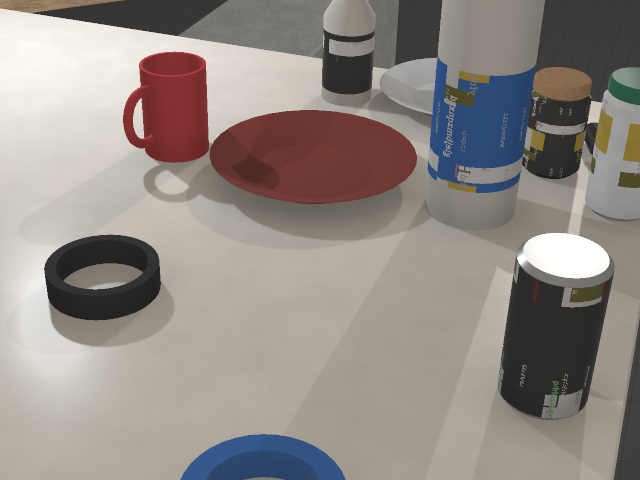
Looking at this photo, what's the depth of the can seen at (x=554, y=324)?
[a] 27 inches
[b] 49 inches
Answer: a
Of the point at (x=423, y=102) and the mug seen at (x=171, y=107), which lies nearer to the camera?
[a] the mug seen at (x=171, y=107)
[b] the point at (x=423, y=102)
Answer: a
depth from camera for the plate seen at (x=313, y=156)
[a] 25 inches
[b] 42 inches
Answer: b
